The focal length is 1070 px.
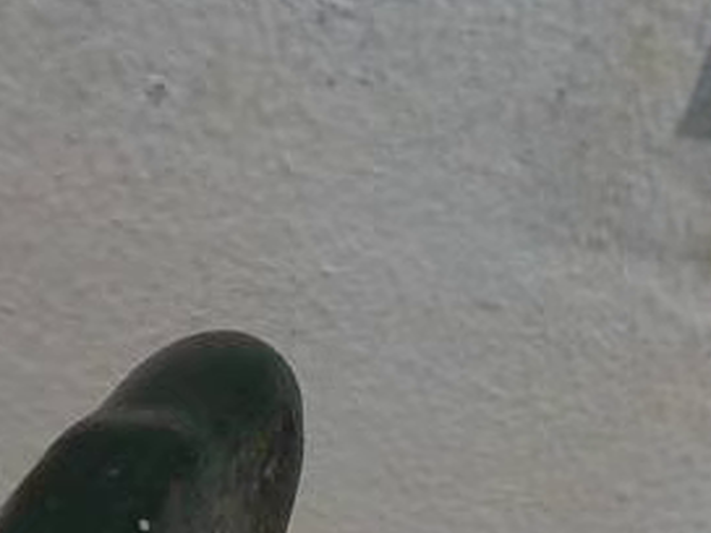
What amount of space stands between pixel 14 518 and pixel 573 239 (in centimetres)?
10.4

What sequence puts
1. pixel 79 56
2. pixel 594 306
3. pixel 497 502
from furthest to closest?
pixel 497 502 → pixel 594 306 → pixel 79 56

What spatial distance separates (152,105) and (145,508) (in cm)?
8.4

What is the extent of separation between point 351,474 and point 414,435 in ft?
0.046

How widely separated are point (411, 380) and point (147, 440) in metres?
0.099

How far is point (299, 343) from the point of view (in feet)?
0.556

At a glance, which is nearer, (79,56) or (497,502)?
(79,56)

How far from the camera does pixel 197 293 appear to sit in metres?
0.164

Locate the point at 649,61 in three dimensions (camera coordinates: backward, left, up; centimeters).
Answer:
(-14.0, -4.0, 2.8)

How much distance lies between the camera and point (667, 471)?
189 millimetres

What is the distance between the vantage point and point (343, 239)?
15.8cm

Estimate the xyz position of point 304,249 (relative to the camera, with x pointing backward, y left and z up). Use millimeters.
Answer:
(-159, 7, 2)

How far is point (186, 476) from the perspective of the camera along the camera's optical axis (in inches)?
2.97

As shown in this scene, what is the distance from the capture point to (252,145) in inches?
5.86

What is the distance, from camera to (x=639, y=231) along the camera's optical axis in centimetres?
15.7

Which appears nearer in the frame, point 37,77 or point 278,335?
point 37,77

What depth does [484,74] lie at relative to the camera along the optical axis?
0.142m

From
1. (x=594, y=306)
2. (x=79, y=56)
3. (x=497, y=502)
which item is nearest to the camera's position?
(x=79, y=56)

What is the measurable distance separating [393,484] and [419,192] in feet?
0.201

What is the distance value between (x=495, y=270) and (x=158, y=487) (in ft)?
0.315

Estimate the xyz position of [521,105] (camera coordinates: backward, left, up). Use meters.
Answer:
(-0.145, -0.023, 0.022)

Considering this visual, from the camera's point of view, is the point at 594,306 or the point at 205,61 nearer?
the point at 205,61

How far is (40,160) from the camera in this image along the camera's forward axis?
151 millimetres
